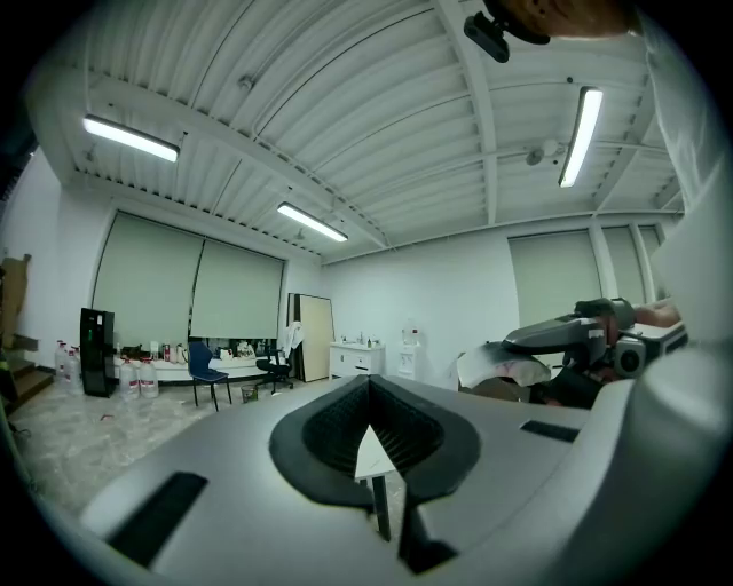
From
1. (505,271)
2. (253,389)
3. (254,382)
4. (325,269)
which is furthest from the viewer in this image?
(325,269)

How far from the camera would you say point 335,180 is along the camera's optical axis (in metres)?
2.049

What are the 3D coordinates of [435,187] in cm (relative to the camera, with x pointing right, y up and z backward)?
(94.6, 147.4, -211.1)

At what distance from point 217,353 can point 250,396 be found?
5.247ft

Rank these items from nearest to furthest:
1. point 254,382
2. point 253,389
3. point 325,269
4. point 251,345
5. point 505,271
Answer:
point 253,389 < point 505,271 < point 254,382 < point 251,345 < point 325,269

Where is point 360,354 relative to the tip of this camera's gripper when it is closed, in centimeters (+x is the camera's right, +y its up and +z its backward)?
(-15.8, -114.5, -312.1)

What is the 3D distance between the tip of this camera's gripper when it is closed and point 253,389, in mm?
2786

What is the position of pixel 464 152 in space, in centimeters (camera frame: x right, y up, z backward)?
(109.2, 158.7, -149.4)

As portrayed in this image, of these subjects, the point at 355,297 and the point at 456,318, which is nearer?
the point at 456,318

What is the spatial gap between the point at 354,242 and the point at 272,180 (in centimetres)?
222.5

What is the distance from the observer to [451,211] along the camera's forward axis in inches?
102.72

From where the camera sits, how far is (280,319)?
3.836 metres

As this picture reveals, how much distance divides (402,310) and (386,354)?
3.184ft

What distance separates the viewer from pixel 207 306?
8.604ft

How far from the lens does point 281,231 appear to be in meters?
3.399

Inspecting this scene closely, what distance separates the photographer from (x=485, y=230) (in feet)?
8.968

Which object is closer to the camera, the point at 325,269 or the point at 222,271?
the point at 222,271

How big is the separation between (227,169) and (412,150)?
7.696 feet

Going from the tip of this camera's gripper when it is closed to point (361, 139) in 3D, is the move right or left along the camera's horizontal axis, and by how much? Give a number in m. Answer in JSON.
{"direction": "left", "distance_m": 0.077}

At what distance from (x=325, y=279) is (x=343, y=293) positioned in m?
0.814

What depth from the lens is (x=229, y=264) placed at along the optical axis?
3.043 meters

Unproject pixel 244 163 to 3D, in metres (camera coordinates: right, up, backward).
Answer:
(-1.537, 1.616, -1.582)

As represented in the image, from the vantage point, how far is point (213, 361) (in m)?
2.535

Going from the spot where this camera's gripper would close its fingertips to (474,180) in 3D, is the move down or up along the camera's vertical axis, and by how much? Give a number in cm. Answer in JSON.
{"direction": "up", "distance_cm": 156.7}

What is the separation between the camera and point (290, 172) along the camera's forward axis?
1.725 m

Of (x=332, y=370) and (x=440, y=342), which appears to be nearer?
(x=440, y=342)

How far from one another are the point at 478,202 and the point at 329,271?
3.878 meters
